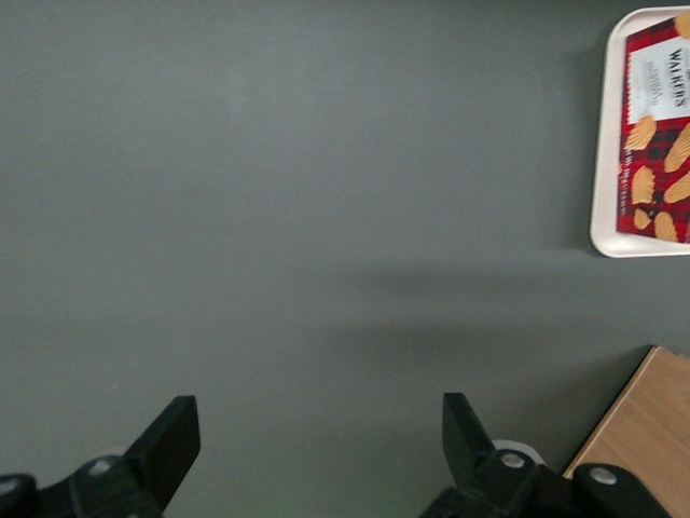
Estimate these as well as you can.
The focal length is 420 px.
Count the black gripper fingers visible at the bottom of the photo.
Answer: two
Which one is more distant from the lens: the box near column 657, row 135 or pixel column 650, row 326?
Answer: Pixel column 650, row 326
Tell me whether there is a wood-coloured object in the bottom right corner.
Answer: Yes, a wood-coloured object is in the bottom right corner.
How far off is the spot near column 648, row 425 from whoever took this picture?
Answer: 487 mm
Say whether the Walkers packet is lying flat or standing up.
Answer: lying flat
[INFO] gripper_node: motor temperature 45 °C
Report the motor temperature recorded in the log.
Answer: The motor temperature recorded is 45 °C.
